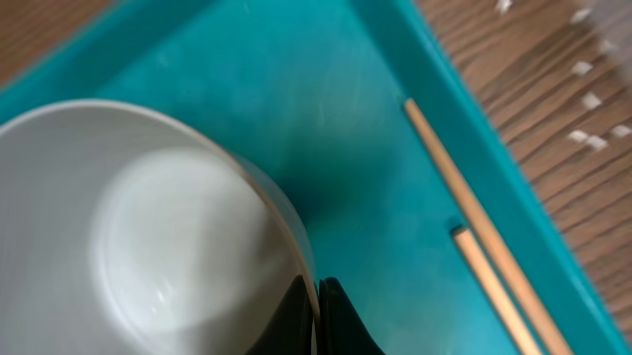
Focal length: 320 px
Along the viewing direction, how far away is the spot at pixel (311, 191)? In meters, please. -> 0.137m from the camera.
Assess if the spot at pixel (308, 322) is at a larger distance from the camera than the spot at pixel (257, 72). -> No.
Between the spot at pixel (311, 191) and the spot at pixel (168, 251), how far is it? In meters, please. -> About 0.065m.
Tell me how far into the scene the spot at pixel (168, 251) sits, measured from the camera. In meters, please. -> Maybe 0.133m.
